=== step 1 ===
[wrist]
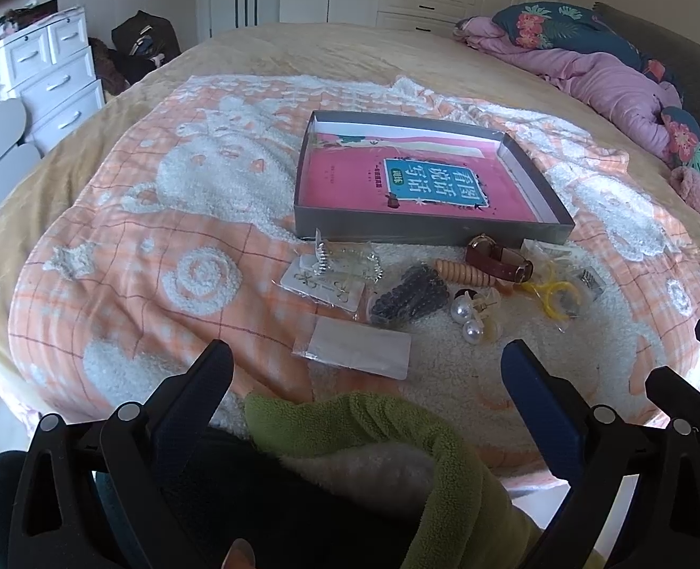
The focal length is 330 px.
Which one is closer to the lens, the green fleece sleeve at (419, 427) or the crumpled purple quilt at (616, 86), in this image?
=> The green fleece sleeve.
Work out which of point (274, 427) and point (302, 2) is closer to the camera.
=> Point (274, 427).
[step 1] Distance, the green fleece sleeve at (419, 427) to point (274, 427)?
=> 3.3 in.
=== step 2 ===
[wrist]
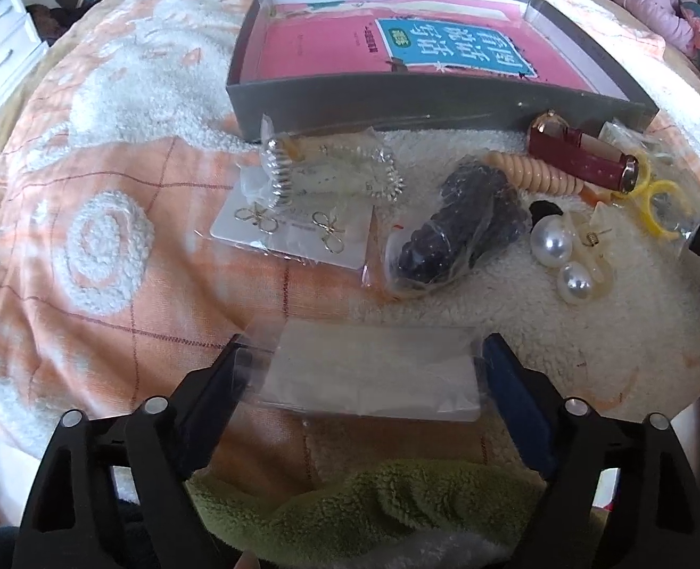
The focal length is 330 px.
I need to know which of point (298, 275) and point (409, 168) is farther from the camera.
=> Point (409, 168).
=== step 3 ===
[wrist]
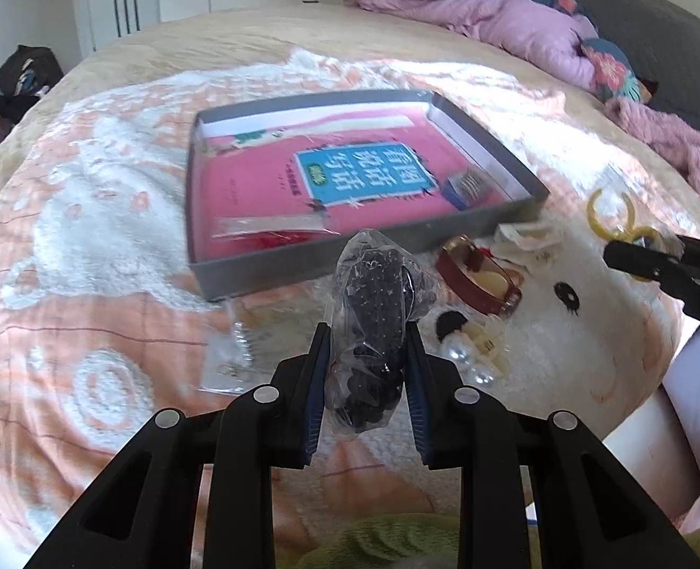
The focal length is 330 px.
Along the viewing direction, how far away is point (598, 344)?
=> 7.9 in.
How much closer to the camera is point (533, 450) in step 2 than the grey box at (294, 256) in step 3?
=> 5.2 in.
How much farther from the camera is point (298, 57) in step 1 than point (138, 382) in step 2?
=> 25.8 in.
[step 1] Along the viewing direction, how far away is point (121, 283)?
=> 9.8 in.
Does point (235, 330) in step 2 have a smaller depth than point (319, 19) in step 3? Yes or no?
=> Yes.
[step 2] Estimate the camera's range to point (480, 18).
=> 9.2 in.
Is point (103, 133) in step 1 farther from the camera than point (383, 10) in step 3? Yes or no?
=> No.
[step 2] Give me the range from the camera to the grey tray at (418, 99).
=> 5.6 in.
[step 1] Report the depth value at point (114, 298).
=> 9.4 in.
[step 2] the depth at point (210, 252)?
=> 5.2 in.
